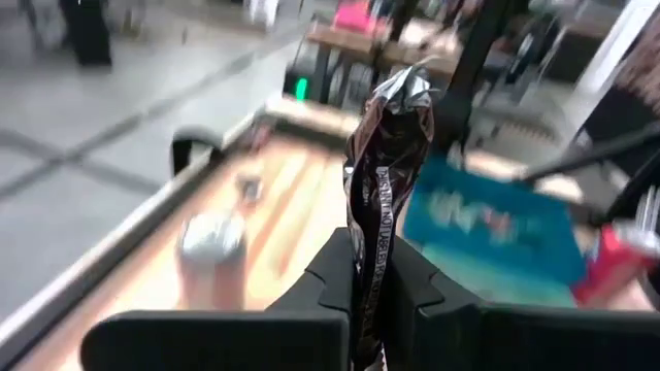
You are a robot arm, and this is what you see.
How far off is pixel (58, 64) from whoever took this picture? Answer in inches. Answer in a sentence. Seen from the camera, pixel (58, 64) lies at a depth of 107.5 in.
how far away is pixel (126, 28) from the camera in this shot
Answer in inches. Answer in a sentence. The distance between the lens and pixel (126, 28) is 140.2 in.
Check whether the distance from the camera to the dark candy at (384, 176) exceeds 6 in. No
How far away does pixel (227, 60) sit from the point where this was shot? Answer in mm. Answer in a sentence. Pixel (227, 60) appears at a camera distance of 3517 mm.
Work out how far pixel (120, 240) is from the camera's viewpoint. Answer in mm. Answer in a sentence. The z-distance from the camera to pixel (120, 240) is 415 mm.
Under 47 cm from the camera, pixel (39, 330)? Yes
